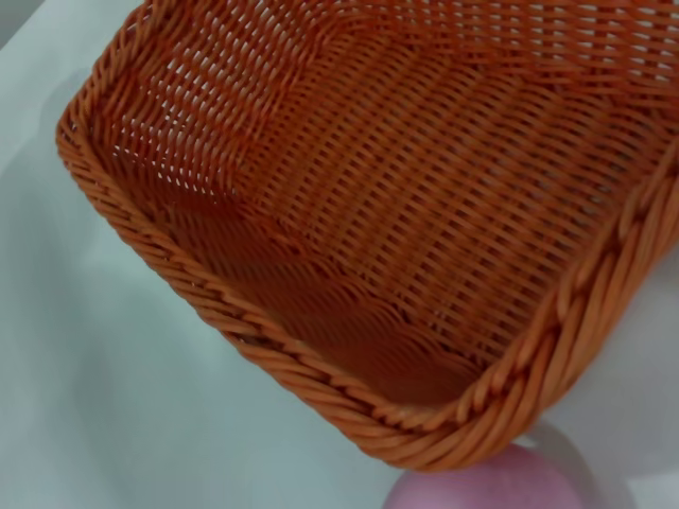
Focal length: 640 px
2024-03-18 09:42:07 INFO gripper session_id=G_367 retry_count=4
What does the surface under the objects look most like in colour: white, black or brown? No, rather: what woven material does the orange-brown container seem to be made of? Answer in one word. Wicker
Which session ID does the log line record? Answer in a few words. G_367
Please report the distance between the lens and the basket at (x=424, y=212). 0.291 m
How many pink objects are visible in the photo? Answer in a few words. Just one
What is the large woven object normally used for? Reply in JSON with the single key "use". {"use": "holding or carrying things"}
